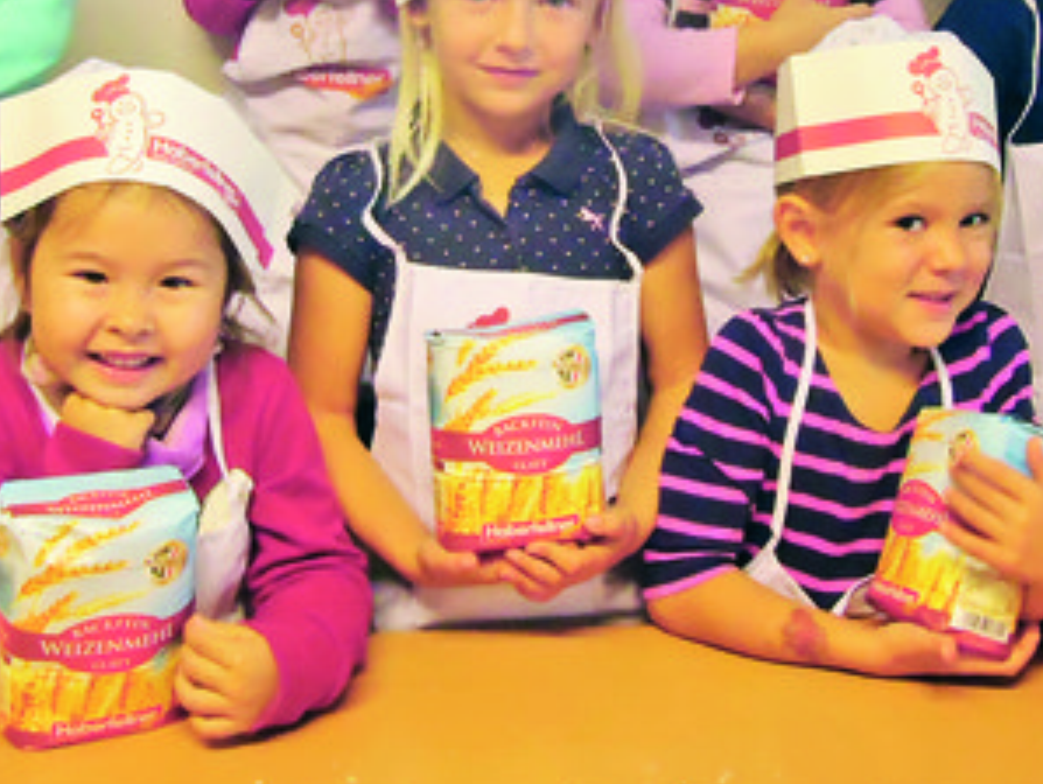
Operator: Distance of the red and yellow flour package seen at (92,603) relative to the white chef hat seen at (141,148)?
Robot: 11.4 inches.
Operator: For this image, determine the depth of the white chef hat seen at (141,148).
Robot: 46.0 inches.
